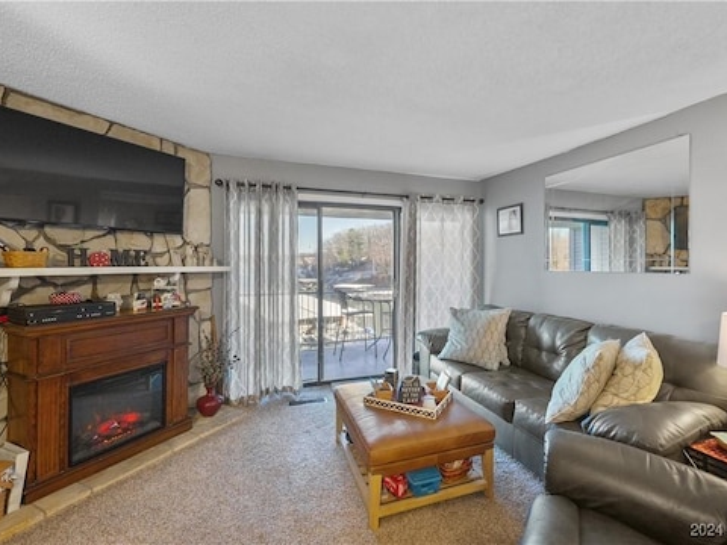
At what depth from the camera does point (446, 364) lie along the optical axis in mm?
3204

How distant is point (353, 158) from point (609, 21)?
7.71 ft

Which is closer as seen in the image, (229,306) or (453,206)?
(229,306)

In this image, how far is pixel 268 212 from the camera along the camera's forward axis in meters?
3.61

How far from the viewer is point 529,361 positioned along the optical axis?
10.0 ft

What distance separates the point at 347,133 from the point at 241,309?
6.18 ft

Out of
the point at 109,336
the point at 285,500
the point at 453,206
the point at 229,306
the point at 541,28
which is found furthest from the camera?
the point at 453,206

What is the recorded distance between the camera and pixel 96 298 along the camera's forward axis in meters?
2.81

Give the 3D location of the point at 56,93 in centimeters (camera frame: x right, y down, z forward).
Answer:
(-179, -106, 232)

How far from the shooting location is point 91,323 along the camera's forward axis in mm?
2393

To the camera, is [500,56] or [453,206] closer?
[500,56]

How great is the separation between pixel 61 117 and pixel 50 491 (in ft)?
7.41

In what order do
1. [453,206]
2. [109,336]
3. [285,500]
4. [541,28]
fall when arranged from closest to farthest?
1. [541,28]
2. [285,500]
3. [109,336]
4. [453,206]

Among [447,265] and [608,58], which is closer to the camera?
[608,58]

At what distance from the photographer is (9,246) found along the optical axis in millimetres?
2368

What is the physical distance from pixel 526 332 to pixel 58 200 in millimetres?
3591

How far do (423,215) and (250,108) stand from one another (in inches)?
87.1

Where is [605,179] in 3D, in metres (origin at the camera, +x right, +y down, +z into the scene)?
(1.92, -0.74, 2.81)

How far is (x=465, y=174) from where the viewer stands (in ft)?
13.5

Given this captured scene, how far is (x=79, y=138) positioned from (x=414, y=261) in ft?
9.57

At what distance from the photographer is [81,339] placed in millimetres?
2368

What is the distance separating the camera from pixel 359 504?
2056 mm

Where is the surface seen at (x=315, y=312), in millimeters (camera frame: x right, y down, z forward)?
(-492, 433, 4038)
